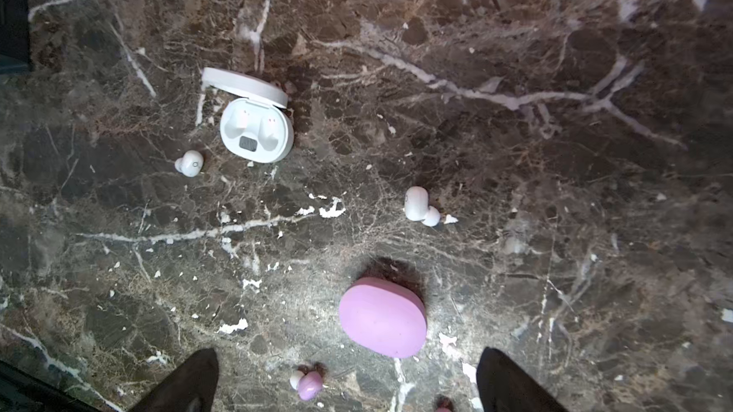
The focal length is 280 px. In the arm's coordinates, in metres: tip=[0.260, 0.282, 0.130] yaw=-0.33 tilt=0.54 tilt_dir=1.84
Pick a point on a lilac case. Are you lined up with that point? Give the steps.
Lilac case: at (381, 317)
Going straight down, the gripper lands at: (391, 278)
Error right in the picture ≈ -0.006 m
Error up in the picture ≈ -0.021 m
Picture right, in the arm's axes = (cos(yaw), sin(yaw)) = (cos(-0.33), sin(-0.33)) = (0.946, -0.324)
Picture up, in the arm's axes = (-sin(yaw), cos(yaw)) = (0.324, 0.946)
Move = error right * picture right + error up * picture up = -0.006 * (0.946, -0.324) + (-0.021) * (0.324, 0.946) = (-0.012, -0.018) m
New position = tip + move = (0.260, 0.282) + (-0.012, -0.018) = (0.248, 0.264) m
Distance to move = sqrt((-0.012)^2 + (-0.018)^2) = 0.022 m
Lined up (within 0.02 m)? 0.022 >= 0.02, so no
